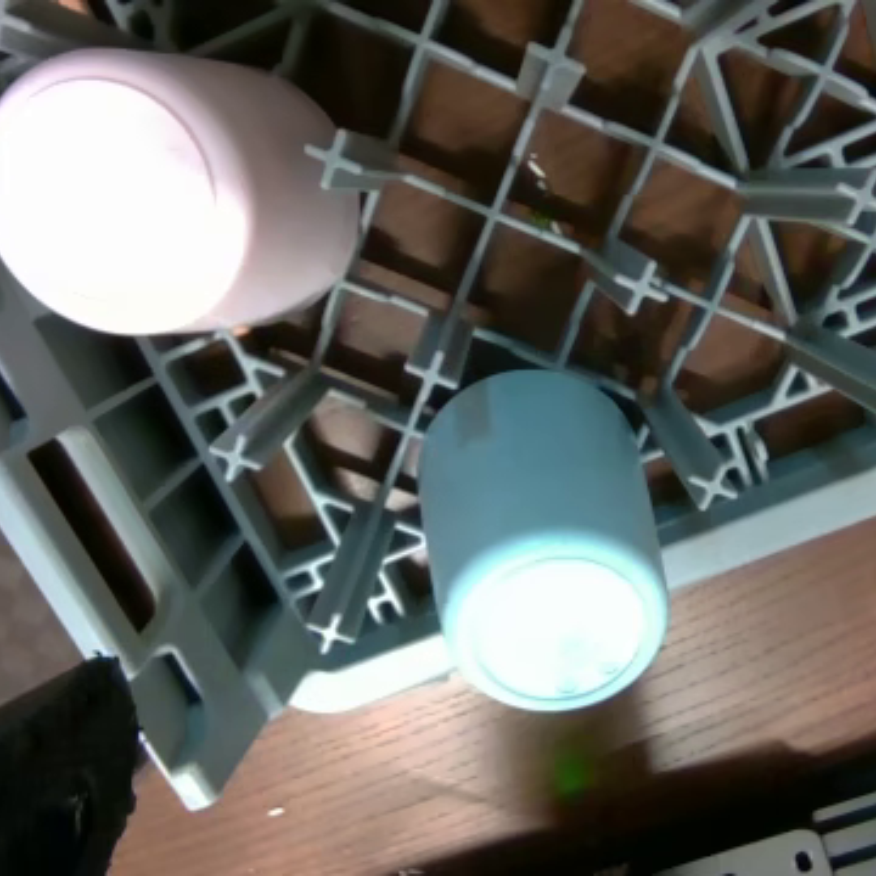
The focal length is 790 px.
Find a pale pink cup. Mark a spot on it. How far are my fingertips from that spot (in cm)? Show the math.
Where the fingertips would meet: at (507, 724), depth ≈ 9.5 cm
Pale pink cup: at (166, 227), depth ≈ 16.1 cm
Forward = object depth − fingertip depth = 16.1 − 9.5 = 6.6 cm
Right of the fingertips ≈ -7.0 cm
Down from the fingertips ≈ -7.7 cm
Straight-line distance = √(forward² + right² + down²) = √(6.6² + (-7.0)² + (-7.7)²) = 12.3 cm
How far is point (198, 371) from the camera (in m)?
0.274
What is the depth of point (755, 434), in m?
0.270
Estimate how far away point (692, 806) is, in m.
0.342
